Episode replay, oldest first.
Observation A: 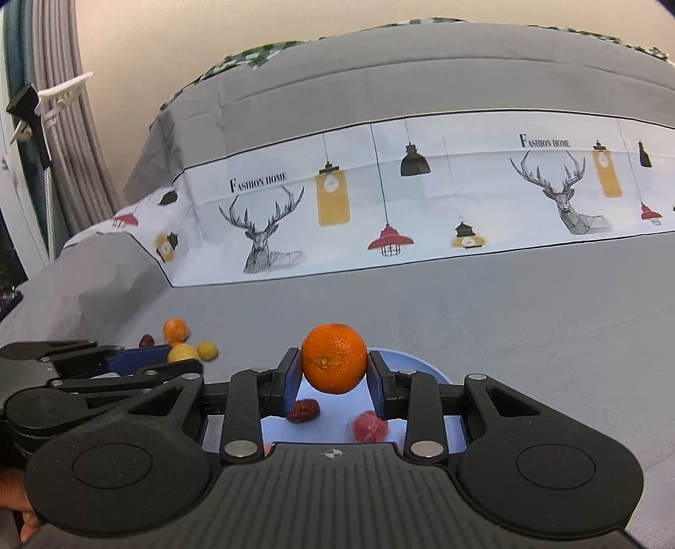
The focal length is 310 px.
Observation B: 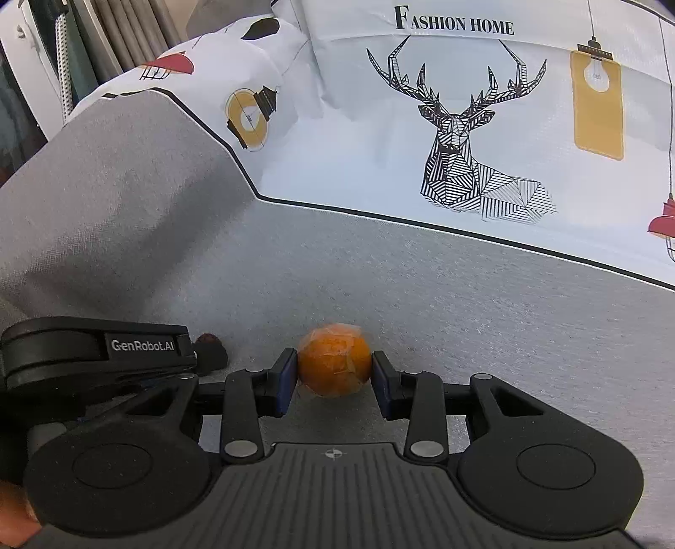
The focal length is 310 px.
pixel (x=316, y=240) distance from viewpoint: 25.4 cm
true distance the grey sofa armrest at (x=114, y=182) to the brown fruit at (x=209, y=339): 13.3 cm
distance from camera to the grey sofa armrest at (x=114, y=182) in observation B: 17.3 cm
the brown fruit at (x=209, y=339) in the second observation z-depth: 20.8 cm
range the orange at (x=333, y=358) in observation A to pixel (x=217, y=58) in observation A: 91.4 cm
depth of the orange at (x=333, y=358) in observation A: 13.2 cm
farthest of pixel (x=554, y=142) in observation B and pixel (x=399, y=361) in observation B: pixel (x=554, y=142) in observation B
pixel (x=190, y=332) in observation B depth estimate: 22.4 cm
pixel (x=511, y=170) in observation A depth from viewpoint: 51.1 cm
